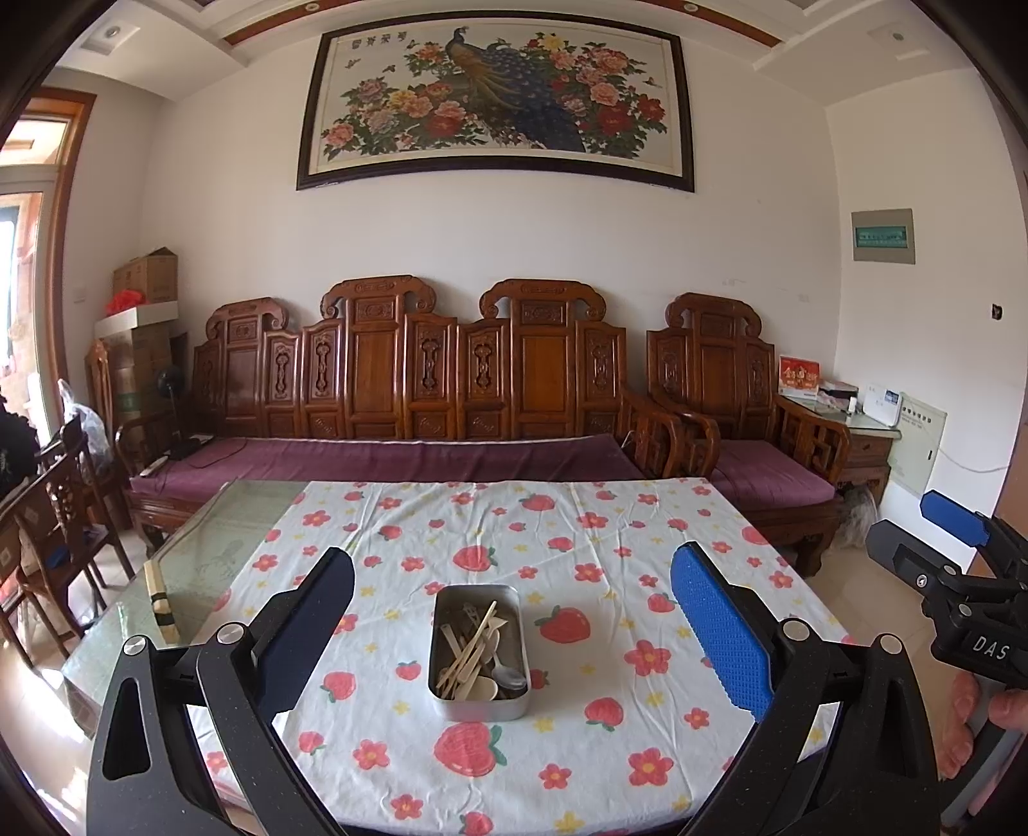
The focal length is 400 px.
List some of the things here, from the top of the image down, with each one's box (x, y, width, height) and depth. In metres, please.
carved wooden sofa: [117, 276, 567, 256], 1.598 m
carved wooden sofa: [647, 293, 203, 283], 1.359 m
strawberry print tablecloth: [197, 479, 647, 357], 0.380 m
rectangular metal tray: [427, 585, 104, 137], 0.510 m
metal spoon: [491, 650, 36, 41], 0.440 m

